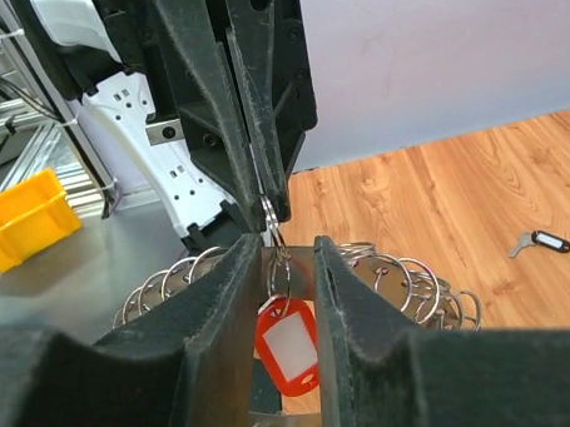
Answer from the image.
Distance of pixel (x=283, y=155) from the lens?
The camera is 8.1 in from pixel (x=283, y=155).
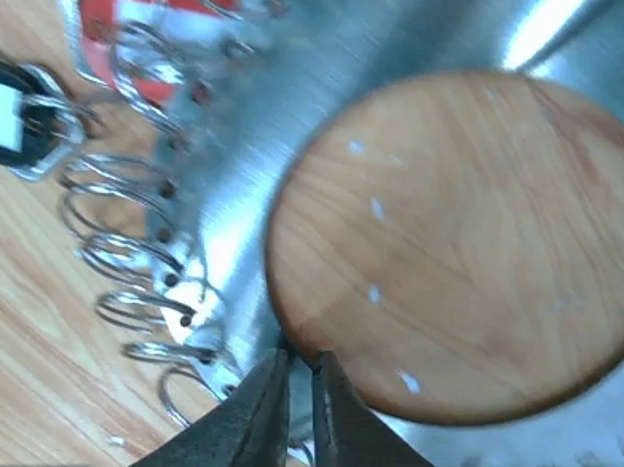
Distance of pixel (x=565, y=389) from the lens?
The camera is 5.7 in from pixel (x=565, y=389).
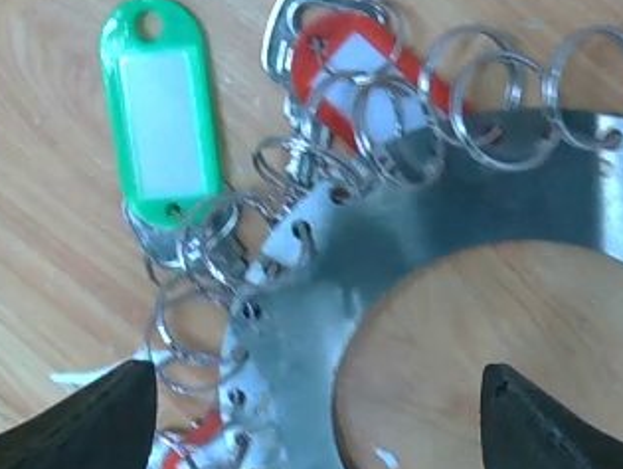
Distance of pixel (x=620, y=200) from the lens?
The camera is 6.0 in from pixel (x=620, y=200).
